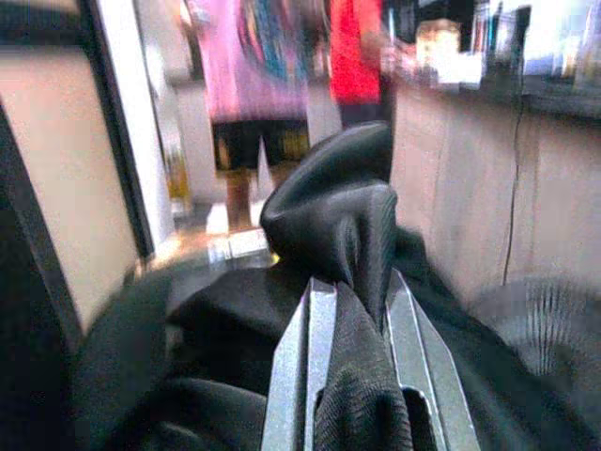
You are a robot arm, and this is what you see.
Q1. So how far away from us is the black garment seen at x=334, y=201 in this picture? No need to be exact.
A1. 0.11 m

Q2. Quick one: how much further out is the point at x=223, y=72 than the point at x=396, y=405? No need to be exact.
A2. 1.05 m

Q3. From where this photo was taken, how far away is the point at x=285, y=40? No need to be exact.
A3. 1.12 m

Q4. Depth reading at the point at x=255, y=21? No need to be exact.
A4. 1.08 m

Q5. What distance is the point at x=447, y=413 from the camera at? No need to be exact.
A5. 0.06 m

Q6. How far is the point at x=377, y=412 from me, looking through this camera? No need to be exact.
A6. 0.06 m

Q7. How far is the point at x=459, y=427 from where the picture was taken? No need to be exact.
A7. 0.06 m

